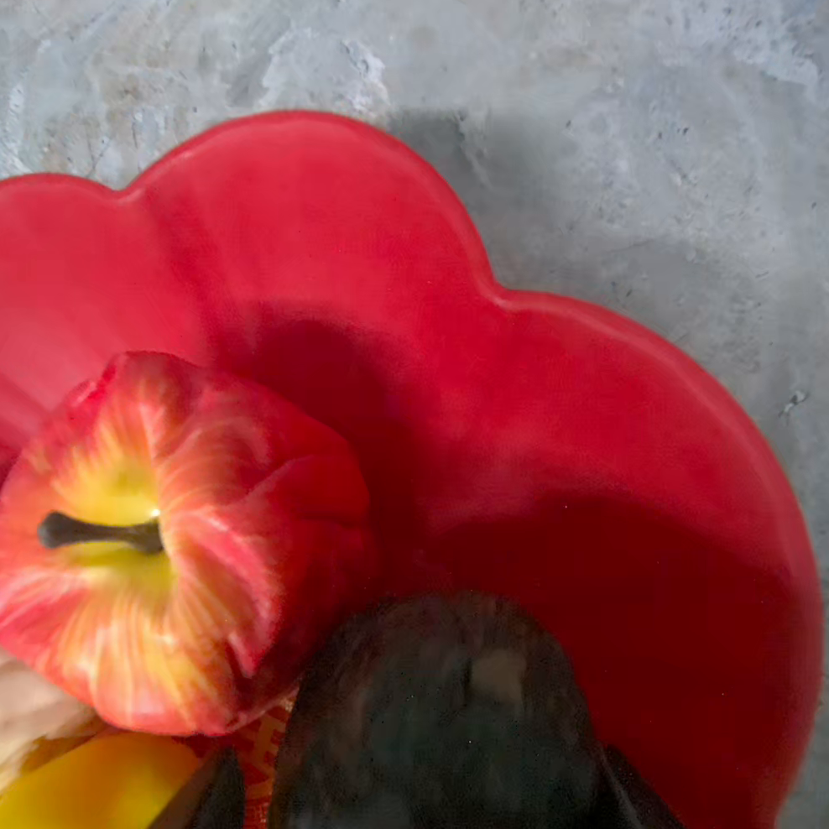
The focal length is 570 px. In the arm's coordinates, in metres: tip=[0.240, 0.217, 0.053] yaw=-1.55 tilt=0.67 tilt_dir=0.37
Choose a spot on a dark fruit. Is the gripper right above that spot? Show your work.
Dark fruit: at (436, 691)
Spot straight below the gripper: (403, 777)
Error right in the image ≈ 0.009 m
Error up in the image ≈ 0.017 m
Image right, in the arm's axes = (cos(yaw), sin(yaw)) = (cos(-1.55), sin(-1.55)) = (0.021, -1.000)
Image up, in the arm's axes = (-sin(yaw), cos(yaw)) = (1.000, 0.021)
Move = error right × image right + error up × image up = 0.009 × (0.021, -1.000) + 0.017 × (1.000, 0.021) = (0.017, -0.009) m
Goal = tip + move = (0.240, 0.217) + (0.017, -0.009) = (0.257, 0.208) m
Distance to move = √(0.017² + (-0.009)²) = 0.019 m
Lined up (within 0.02 m)? 0.019 < 0.02, so yes
